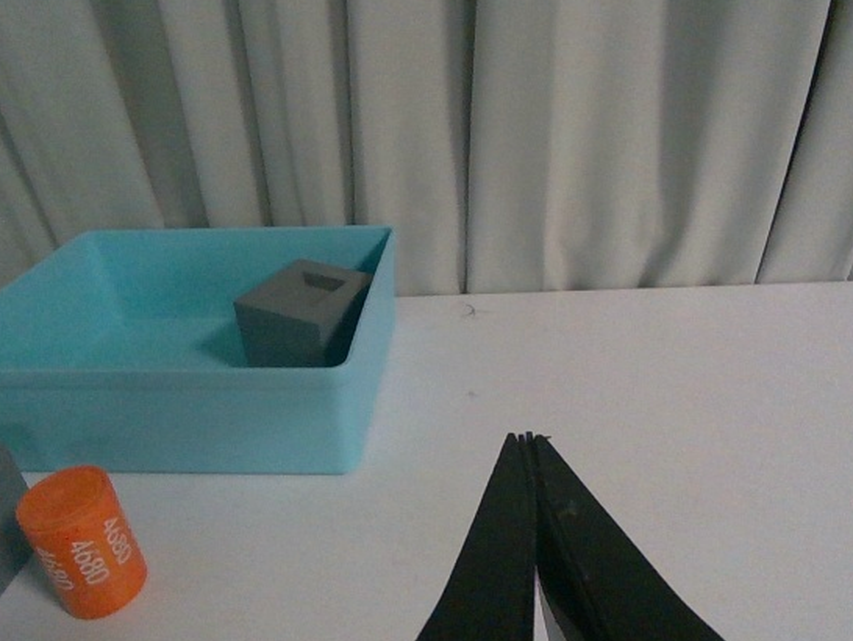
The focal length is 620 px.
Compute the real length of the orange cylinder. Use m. 0.090 m
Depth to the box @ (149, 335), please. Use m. 0.636 m
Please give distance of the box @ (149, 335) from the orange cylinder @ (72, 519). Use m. 0.333 m
